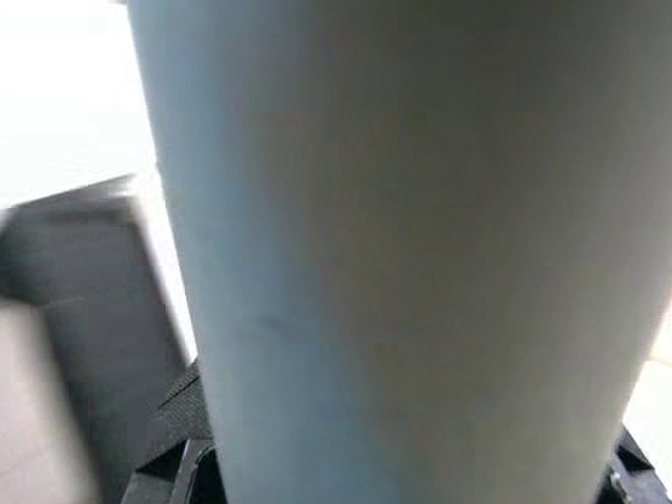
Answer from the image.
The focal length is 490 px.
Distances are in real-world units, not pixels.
I'd like to know the distance between pixel [181, 85] and pixel [427, 320]. 3.2 cm
What's the depth to pixel [653, 162]? 4.5 cm
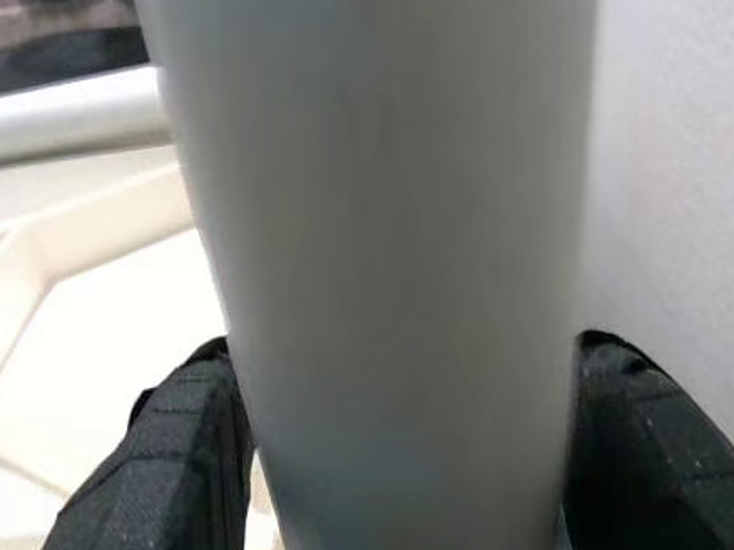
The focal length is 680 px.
I'd like to know the distance between pixel [587, 507] and pixel [273, 462]. 3.7 cm
What's the depth to pixel [530, 400]? 6.7 cm
